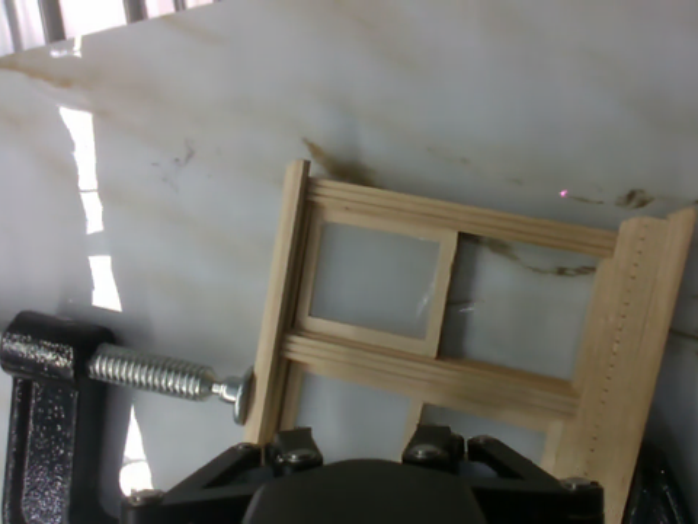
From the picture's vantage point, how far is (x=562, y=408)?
0.813ft

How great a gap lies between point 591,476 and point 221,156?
0.193 metres

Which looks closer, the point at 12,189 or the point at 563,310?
the point at 563,310

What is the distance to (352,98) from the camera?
0.874 feet

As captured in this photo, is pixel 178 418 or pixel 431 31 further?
pixel 178 418

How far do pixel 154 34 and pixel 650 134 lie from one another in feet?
0.674

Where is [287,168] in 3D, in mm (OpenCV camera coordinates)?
(-24, -36, 254)

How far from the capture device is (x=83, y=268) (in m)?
0.301

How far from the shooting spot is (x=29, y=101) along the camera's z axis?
0.299m

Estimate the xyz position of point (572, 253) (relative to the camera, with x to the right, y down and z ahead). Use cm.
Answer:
(8.7, -0.3, 25.3)

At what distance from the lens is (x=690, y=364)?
24.7cm

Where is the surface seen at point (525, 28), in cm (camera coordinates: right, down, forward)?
(6.8, -8.9, 24.9)

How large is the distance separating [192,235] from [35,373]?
87 mm

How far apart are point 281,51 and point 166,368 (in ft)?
0.457

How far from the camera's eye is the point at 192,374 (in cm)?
27.5

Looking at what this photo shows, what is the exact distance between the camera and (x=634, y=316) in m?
0.231

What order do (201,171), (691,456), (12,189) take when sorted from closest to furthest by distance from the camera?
(691,456) → (201,171) → (12,189)

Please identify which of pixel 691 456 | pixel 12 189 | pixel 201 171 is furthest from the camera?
pixel 12 189

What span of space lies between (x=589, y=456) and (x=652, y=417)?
0.034 metres

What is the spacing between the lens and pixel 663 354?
249 mm

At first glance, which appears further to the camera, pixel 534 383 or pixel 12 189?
pixel 12 189

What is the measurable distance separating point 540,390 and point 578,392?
0.046 ft

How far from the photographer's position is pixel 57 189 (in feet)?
0.985
